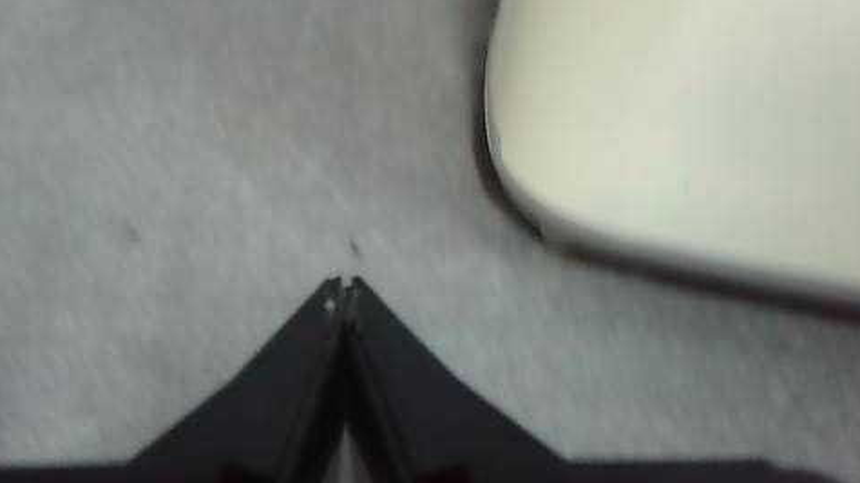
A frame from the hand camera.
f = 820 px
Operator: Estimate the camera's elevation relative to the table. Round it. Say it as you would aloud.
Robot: twenty centimetres
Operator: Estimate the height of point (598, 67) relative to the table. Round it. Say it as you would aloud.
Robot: eight centimetres
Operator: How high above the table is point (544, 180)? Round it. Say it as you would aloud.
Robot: three centimetres
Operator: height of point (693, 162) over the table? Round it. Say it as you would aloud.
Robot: six centimetres
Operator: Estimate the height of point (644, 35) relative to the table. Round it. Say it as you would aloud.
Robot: nine centimetres
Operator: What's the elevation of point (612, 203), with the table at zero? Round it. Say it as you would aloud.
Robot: three centimetres
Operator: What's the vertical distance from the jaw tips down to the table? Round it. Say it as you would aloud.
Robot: ten centimetres
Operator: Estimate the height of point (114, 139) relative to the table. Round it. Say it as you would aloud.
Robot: zero centimetres
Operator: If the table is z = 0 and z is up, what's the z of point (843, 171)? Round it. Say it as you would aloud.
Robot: six centimetres
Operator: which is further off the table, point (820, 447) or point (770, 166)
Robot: point (770, 166)
